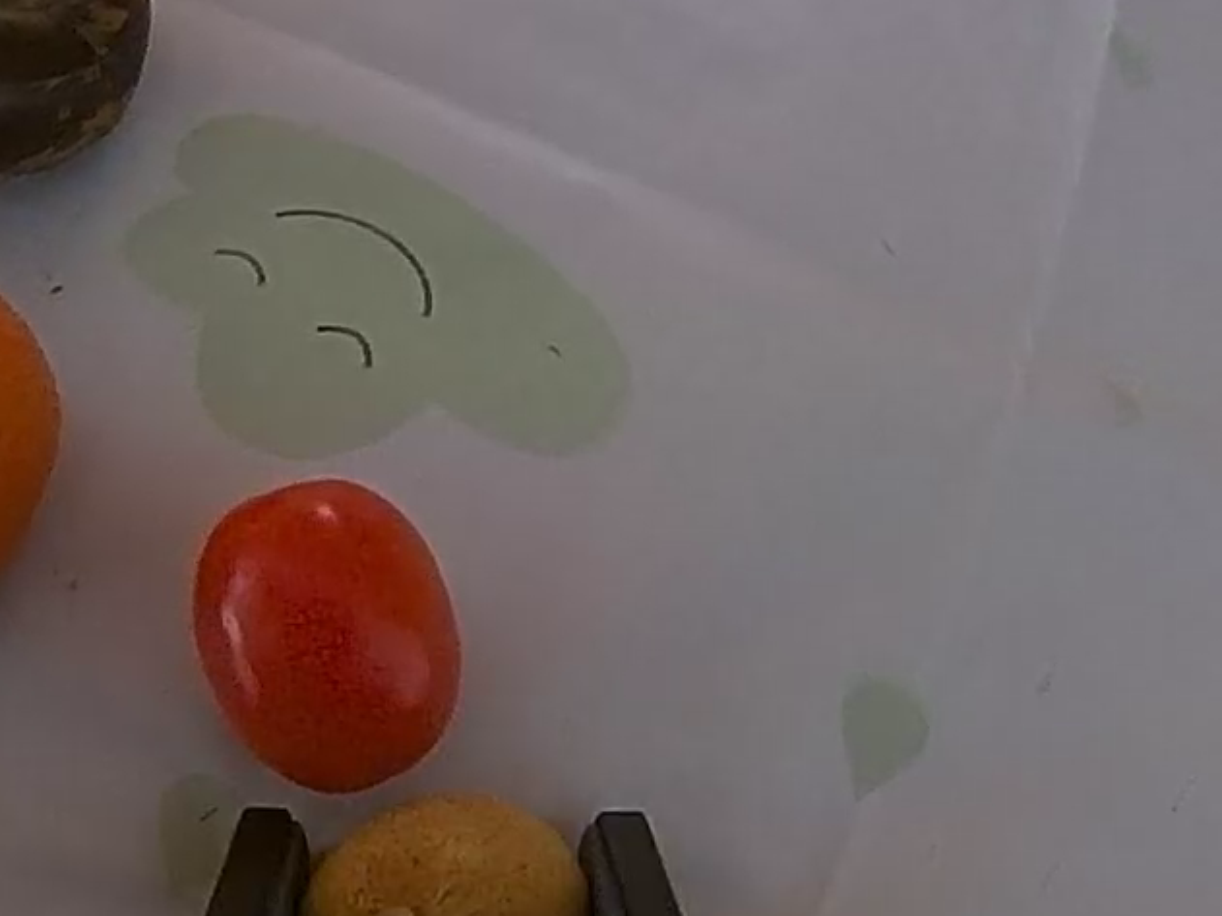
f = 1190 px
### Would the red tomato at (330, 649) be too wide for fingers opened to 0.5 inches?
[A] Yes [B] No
A

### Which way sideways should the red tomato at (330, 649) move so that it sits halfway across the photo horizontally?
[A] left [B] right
B

